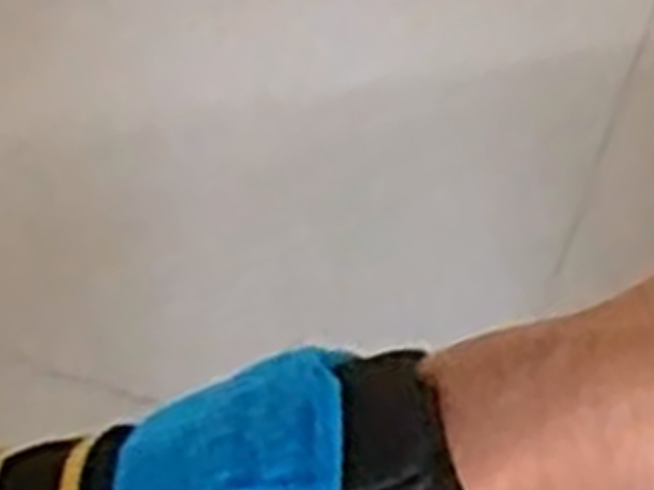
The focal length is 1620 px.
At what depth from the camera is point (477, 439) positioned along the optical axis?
0.340 m

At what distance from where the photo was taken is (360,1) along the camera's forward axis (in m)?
1.798

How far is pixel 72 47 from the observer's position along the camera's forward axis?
5.858ft

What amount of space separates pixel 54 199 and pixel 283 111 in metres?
0.251

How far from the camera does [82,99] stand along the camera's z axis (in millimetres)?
1752

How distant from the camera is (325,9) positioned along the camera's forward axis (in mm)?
1799

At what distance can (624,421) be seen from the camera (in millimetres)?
328

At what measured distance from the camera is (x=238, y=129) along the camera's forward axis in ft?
5.725

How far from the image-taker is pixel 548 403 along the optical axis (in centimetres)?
33.2

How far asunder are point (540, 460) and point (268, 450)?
0.057 meters

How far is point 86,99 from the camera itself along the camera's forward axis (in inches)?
68.99

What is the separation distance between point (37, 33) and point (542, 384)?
152.3 centimetres

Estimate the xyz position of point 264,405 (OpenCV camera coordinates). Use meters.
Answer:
(-0.013, 0.034, 0.357)

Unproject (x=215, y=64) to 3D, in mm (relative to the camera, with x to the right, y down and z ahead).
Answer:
(-118, -194, 1766)

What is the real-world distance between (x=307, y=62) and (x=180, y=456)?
1421 millimetres

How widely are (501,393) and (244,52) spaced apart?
4.784 feet

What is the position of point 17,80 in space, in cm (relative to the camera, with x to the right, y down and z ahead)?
(-32.1, -17.4, 176.4)
